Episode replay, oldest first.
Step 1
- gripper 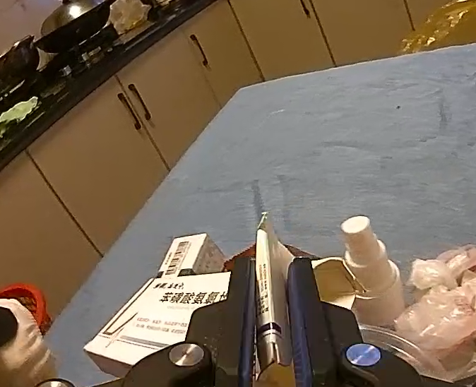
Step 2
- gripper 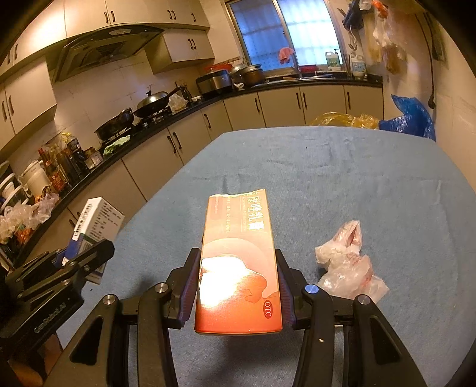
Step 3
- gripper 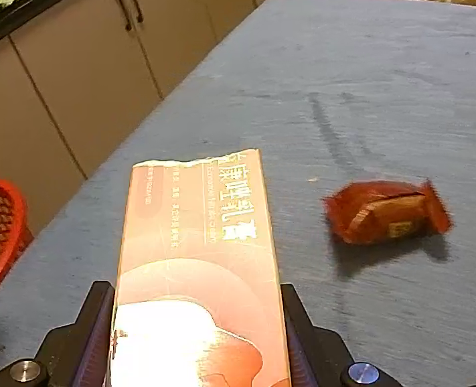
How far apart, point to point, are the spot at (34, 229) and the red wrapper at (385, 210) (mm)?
It's about 969 mm.
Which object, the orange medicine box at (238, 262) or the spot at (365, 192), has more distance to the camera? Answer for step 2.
I think the spot at (365, 192).
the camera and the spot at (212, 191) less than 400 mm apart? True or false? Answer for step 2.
True.
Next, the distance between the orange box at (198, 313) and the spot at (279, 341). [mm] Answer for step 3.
About 23 mm.
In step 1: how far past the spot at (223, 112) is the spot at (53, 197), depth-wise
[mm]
Around 395 mm, I think.
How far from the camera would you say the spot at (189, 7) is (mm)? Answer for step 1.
That's 1520 mm.
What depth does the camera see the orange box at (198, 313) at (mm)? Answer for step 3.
106 mm or so.
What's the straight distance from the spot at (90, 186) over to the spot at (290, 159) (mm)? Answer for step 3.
Straight line: 163 mm.
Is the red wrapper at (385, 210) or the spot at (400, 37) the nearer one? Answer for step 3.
The red wrapper at (385, 210) is in front.
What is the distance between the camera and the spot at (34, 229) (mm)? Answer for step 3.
Around 965 mm.
